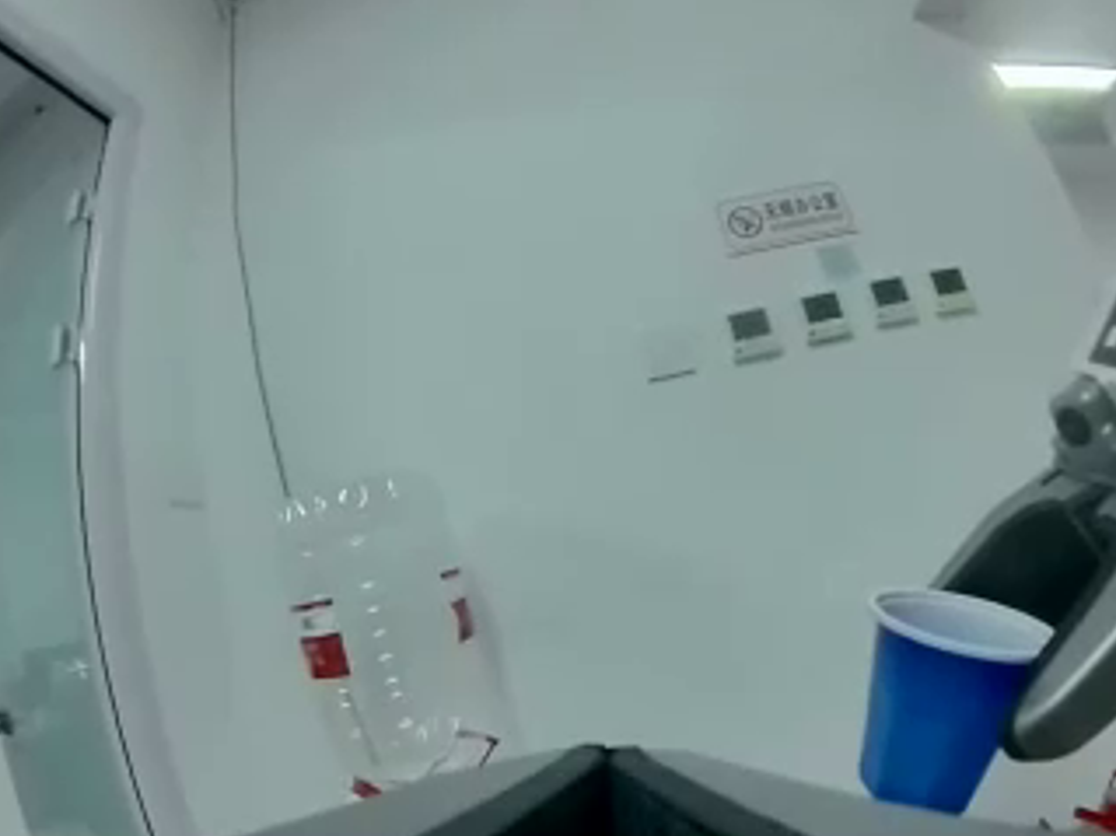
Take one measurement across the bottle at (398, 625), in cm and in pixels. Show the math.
True size ≈ 24.0 cm
Opposite edges: (301, 658), (470, 601)
Size in pixels = √((470 - 301)² + (658 - 601)²) = 178 px
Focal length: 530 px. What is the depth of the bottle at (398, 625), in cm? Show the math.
Distance = focal length · true size / size in pixels = 530 · 24.0 / 178 = 71.5 cm
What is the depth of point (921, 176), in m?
0.854
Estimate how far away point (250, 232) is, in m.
1.043
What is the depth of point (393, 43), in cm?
104.5
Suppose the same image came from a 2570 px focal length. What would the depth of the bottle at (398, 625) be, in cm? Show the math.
Distance = focal length · true size / size in pixels = 2570 · 24.0 / 178 = 346.5 cm
